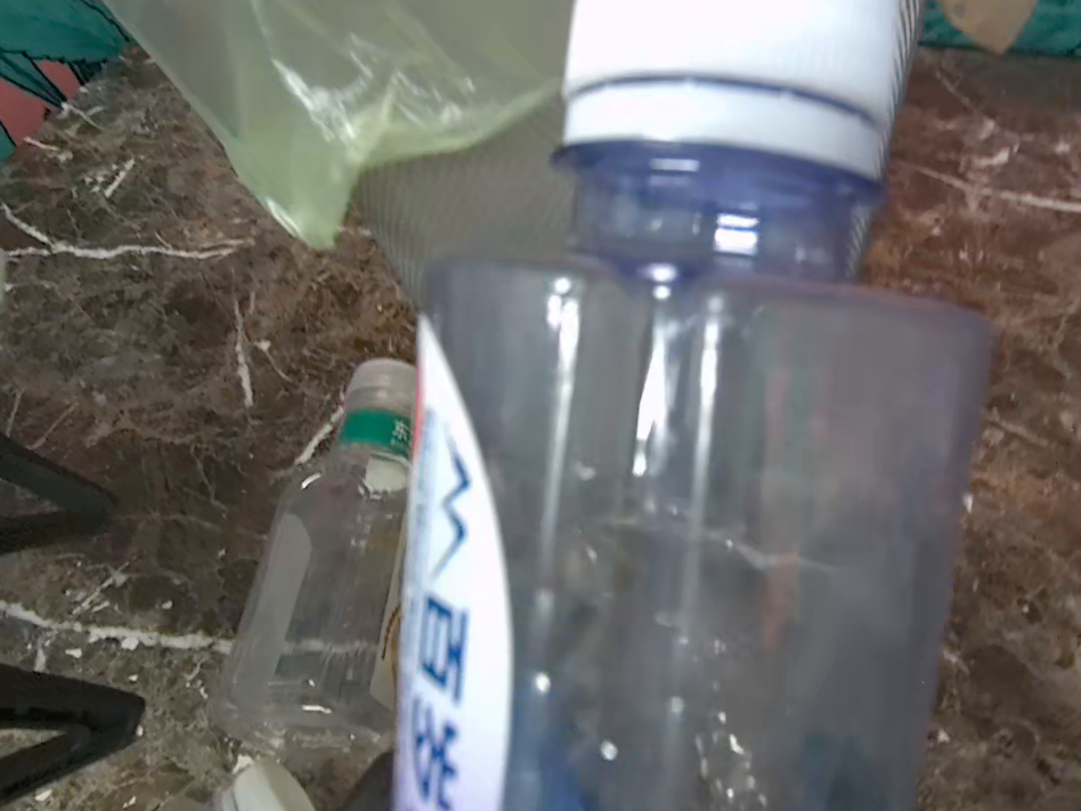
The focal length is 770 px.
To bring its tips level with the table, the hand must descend 23cm.
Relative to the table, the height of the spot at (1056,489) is 0cm.
